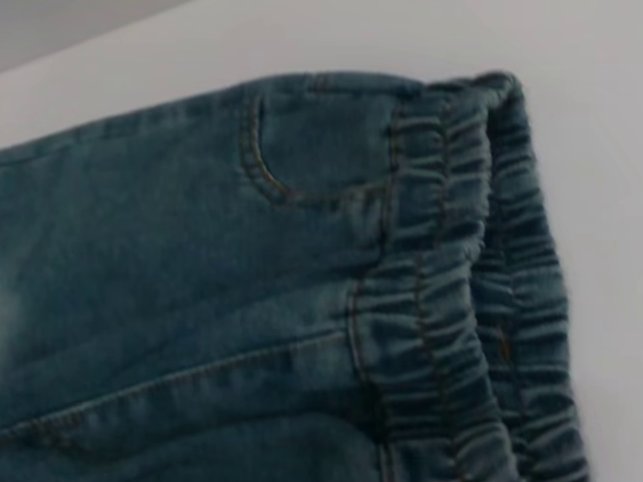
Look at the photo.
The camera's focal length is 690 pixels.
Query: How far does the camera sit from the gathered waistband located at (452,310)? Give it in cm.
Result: 25.4 centimeters
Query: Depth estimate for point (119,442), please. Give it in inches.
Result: 10.9 inches
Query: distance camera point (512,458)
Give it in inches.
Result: 9.1 inches
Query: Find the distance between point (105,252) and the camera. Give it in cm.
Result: 34.6 centimeters
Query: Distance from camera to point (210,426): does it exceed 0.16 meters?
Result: yes
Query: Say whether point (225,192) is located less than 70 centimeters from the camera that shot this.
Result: yes
